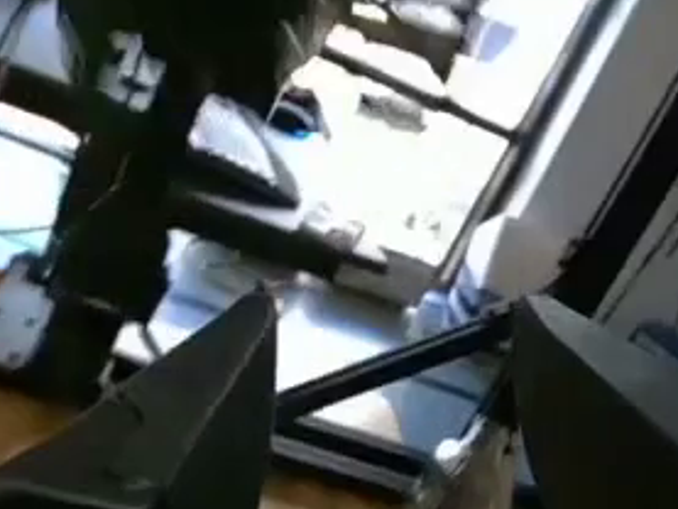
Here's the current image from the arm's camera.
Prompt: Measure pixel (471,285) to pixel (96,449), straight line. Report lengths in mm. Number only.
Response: 3379

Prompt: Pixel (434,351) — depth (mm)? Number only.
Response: 663

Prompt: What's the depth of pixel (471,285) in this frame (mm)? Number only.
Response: 3392

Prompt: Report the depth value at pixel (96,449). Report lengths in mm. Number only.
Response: 65

